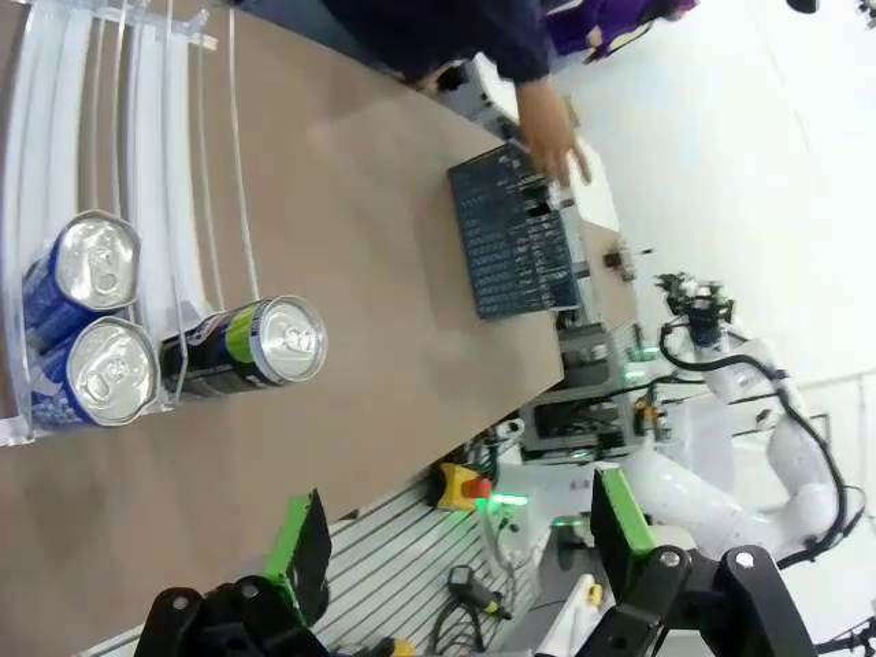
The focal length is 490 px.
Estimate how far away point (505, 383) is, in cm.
89.9
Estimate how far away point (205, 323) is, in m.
0.314
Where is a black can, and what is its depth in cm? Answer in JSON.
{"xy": [253, 341], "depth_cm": 27.4}
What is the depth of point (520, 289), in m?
0.808
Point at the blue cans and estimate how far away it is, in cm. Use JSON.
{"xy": [86, 316], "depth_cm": 19.5}
